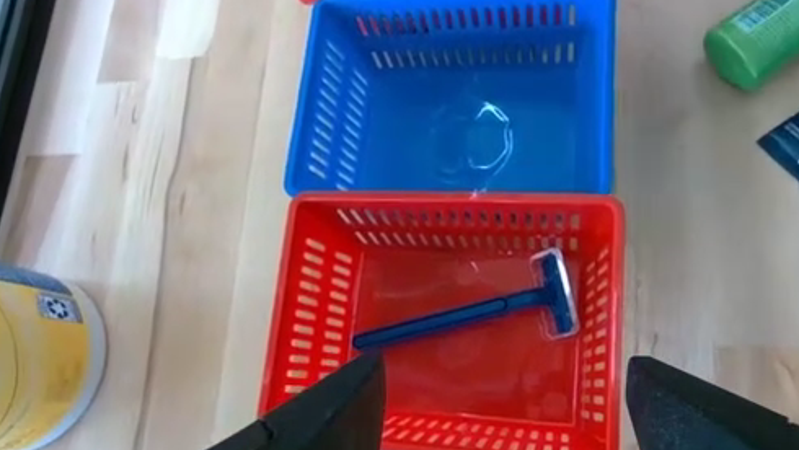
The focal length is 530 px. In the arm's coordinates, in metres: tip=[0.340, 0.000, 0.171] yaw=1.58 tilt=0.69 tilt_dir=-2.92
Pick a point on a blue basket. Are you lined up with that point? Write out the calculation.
Blue basket: pixel (454, 98)
Going straight down, the gripper lands at: (538, 426)
Offset right in the picture ≈ -0.040 m
Offset up in the picture ≈ 0.186 m
Picture right, in the arm's axes = (cos(yaw), sin(yaw)) = (cos(1.58), sin(1.58)) = (-0.009, 1.000)
Picture up, in the arm's axes = (-sin(yaw), cos(yaw)) = (-1.000, -0.009)
Move = offset right × picture right + offset up × picture up = -0.040 × (-0.009, 1.000) + 0.186 × (-1.000, -0.009) = (-0.186, -0.042) m
Goal = tip + move = (0.340, 0.000) + (-0.186, -0.042) = (0.154, -0.042) m
Distance to move = √((-0.186)² + (-0.042)²) = 0.191 m
Lined up (within 0.02 m)? 0.191 ≥ 0.02, so no
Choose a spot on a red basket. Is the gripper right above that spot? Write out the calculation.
Red basket: pixel (445, 343)
Going straight down, the gripper lands at: (538, 426)
Offset right in the picture ≈ -0.047 m
Offset up in the picture ≈ 0.042 m
Picture right, in the arm's axes = (cos(yaw), sin(yaw)) = (cos(1.58), sin(1.58)) = (-0.009, 1.000)
Picture up, in the arm's axes = (-sin(yaw), cos(yaw)) = (-1.000, -0.009)
Move = offset right × picture right + offset up × picture up = -0.047 × (-0.009, 1.000) + 0.042 × (-1.000, -0.009) = (-0.042, -0.047) m
Goal = tip + move = (0.340, 0.000) + (-0.042, -0.047) = (0.298, -0.047) m
Distance to move = √((-0.042)² + (-0.047)²) = 0.063 m
Lined up (within 0.02 m)? 0.063 ≥ 0.02, so no
